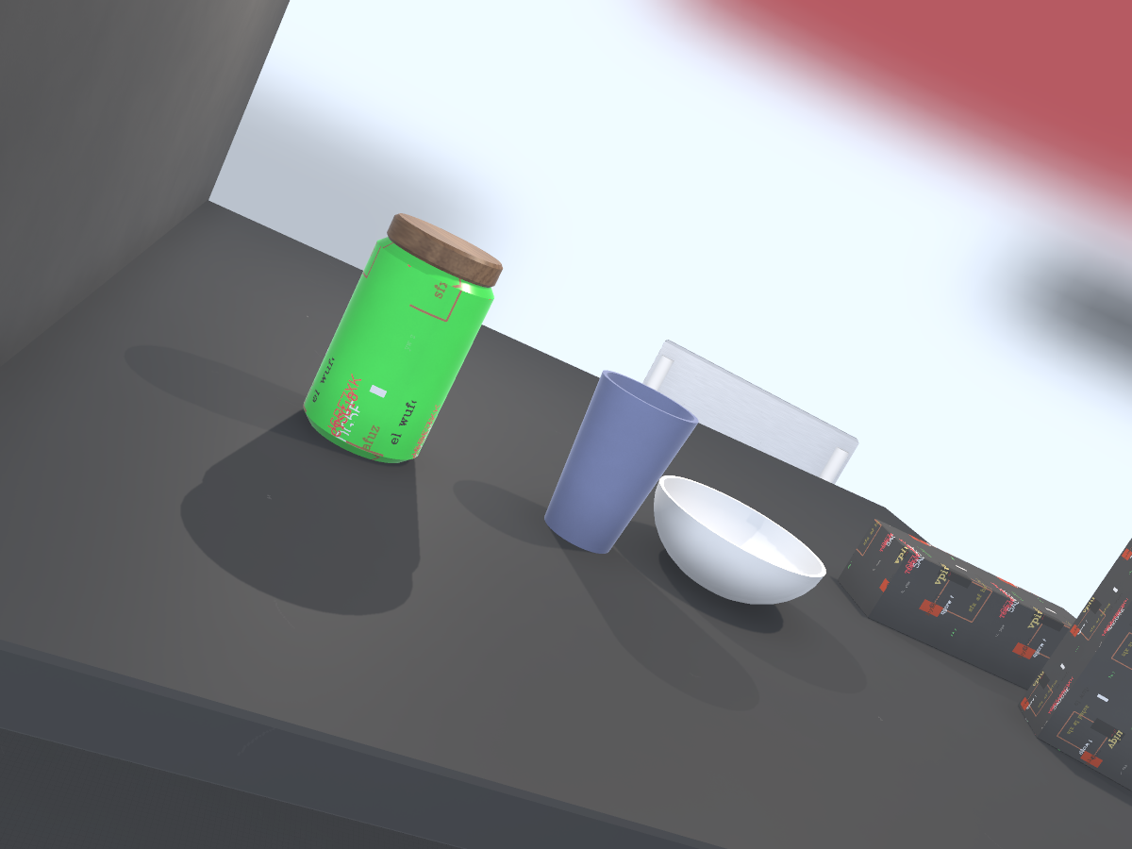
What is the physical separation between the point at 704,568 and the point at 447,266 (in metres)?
0.255

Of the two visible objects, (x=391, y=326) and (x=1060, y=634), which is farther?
(x=1060, y=634)

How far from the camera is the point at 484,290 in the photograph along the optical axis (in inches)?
22.43

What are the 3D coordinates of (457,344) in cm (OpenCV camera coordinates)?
(-6.3, -4.7, 57.0)

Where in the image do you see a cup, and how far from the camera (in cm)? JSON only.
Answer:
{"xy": [616, 460], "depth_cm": 59.4}

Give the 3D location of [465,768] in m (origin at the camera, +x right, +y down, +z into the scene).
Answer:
(-0.035, 0.121, 0.343)

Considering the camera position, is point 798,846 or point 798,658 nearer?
point 798,846

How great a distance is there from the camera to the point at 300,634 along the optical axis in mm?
371

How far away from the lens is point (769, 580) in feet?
2.041

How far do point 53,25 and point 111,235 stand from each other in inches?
11.49

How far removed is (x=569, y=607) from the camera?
0.518m

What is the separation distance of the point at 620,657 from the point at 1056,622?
49.6 centimetres

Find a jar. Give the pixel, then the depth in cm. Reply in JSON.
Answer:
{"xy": [402, 341], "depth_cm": 55.3}

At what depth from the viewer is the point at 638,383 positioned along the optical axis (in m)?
0.644

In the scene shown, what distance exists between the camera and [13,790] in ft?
4.207

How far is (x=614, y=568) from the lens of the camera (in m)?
0.609

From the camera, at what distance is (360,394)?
0.561 meters

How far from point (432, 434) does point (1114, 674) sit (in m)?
0.513

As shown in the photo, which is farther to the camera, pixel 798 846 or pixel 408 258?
pixel 408 258
